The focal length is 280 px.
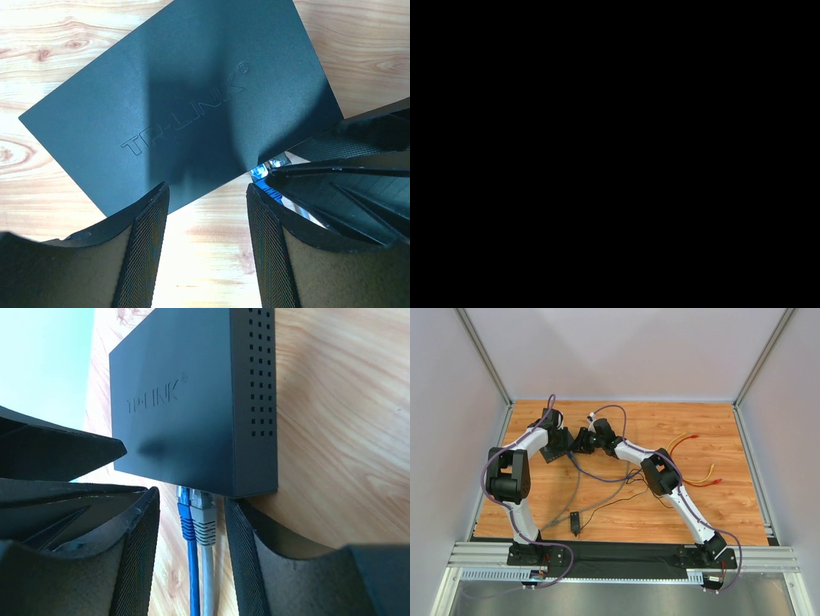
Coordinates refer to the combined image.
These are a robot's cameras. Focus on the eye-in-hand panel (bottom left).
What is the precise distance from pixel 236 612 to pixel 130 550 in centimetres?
10.4

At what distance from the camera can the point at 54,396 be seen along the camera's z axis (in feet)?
1.445

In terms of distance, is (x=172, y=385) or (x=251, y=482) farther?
(x=172, y=385)

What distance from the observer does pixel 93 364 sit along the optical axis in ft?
1.231

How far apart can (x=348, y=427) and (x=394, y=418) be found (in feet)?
0.046

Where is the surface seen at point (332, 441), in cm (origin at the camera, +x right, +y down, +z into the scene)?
(4.6, -0.7, 10.1)

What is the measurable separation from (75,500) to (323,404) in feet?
0.369

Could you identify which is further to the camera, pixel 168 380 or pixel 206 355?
pixel 168 380

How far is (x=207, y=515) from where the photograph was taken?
0.490 ft

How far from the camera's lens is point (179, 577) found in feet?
0.679

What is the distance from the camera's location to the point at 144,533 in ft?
0.324

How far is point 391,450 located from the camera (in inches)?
3.39

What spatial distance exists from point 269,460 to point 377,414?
0.043m

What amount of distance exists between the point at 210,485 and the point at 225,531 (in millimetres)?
46

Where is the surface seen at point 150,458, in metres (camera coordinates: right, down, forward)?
(-0.034, -0.002, 0.170)

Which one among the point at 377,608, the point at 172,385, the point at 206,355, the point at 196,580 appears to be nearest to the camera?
the point at 377,608

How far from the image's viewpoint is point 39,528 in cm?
12.5

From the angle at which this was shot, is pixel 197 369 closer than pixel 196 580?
Yes

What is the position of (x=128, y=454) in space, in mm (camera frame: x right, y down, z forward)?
(-56, -5, 201)

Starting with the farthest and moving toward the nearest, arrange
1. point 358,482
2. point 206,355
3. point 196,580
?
point 196,580 → point 206,355 → point 358,482

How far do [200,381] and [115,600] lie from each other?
9.0cm

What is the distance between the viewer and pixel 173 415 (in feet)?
0.468

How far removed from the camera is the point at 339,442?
3.90 inches
